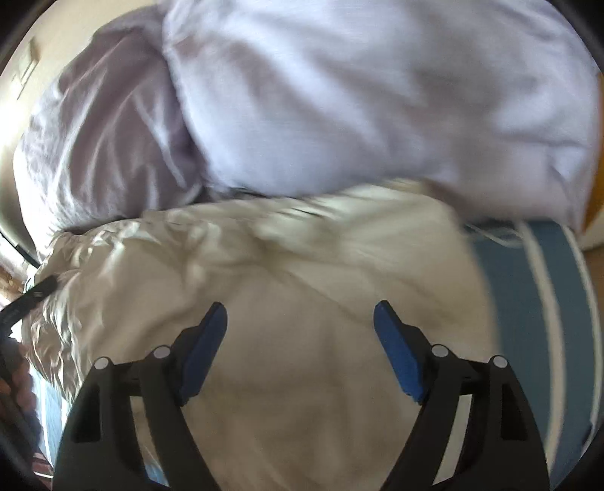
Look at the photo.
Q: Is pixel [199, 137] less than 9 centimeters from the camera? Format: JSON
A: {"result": false}
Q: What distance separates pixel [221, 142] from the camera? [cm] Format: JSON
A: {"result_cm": 19.2}
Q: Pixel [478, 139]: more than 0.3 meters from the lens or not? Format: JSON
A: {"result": false}
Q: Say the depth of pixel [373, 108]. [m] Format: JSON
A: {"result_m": 0.143}
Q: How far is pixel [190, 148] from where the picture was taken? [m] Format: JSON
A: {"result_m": 0.240}
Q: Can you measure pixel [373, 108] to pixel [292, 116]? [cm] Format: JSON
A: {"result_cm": 6.2}
